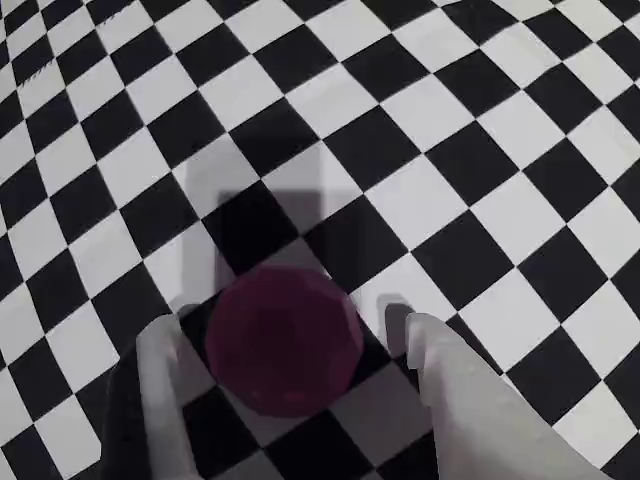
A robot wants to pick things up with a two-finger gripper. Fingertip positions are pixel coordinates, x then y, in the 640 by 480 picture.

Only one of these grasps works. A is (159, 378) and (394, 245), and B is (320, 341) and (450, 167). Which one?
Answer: A

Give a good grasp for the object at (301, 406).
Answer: [[222, 434], [370, 263]]

